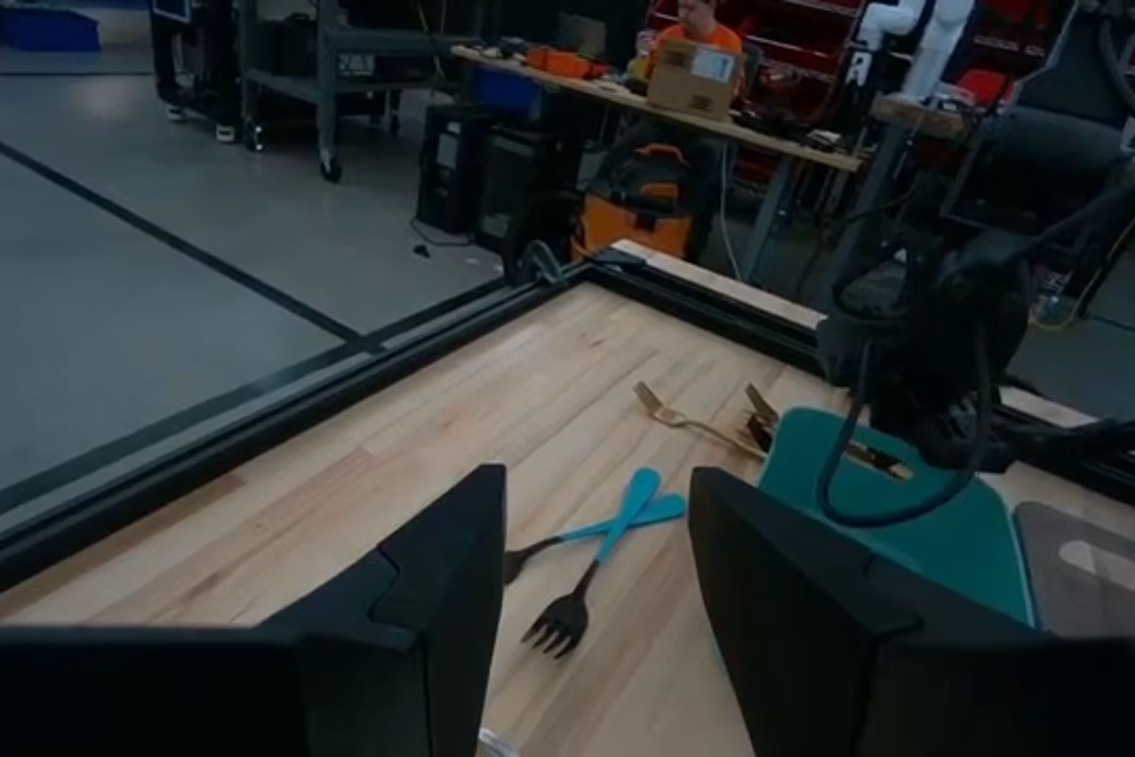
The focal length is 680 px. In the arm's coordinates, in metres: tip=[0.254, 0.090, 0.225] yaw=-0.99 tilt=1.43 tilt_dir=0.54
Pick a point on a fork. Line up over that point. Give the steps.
Fork: pixel (555, 631)
Where the gripper would land: below the picture
Gap right in the picture ≈ 0.045 m
Gap up in the picture ≈ 0.180 m
Picture right, in the arm's axes = (cos(yaw), sin(yaw)) = (cos(-0.99), sin(-0.99)) = (0.549, -0.836)
Picture up, in the arm's axes = (-sin(yaw), cos(yaw)) = (0.836, 0.549)
Move = gap right × picture right + gap up × picture up = 0.045 × (0.549, -0.836) + 0.180 × (0.836, 0.549) = (0.175, 0.061) m
Target = tip + move = (0.254, 0.090) + (0.175, 0.061) = (0.429, 0.151) m
Distance to move = √(0.175² + 0.061²) = 0.185 m
Lined up before moving (within 0.02 m)? 0.185 ≥ 0.02, so no
